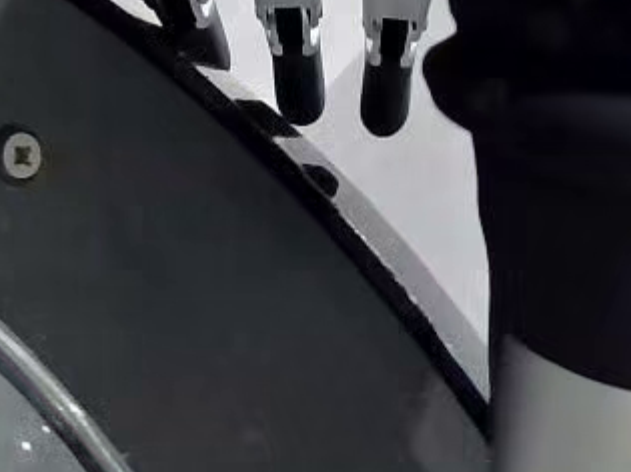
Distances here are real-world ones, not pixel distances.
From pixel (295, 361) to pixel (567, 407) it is 2.6 inches.
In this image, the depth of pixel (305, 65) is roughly 7.5 inches.
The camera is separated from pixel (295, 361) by 5.0 inches.
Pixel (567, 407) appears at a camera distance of 2.7 inches.
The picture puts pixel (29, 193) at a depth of 6.5 inches.
